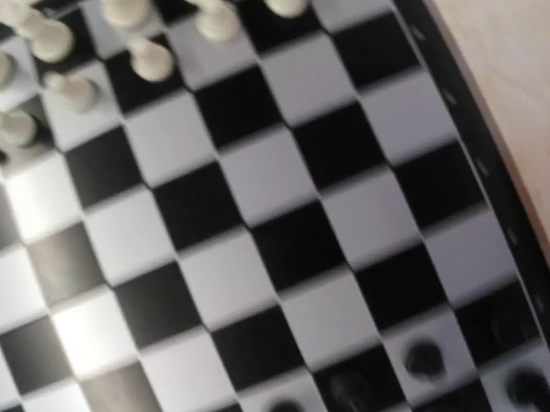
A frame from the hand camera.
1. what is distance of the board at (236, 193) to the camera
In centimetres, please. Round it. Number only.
20
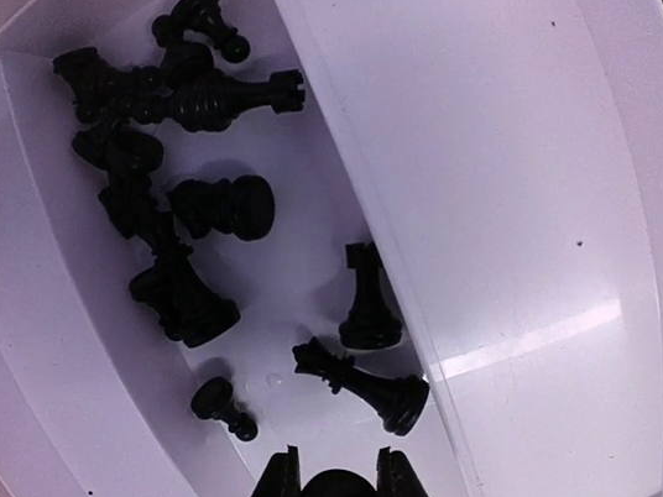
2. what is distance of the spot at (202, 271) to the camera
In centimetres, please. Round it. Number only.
13
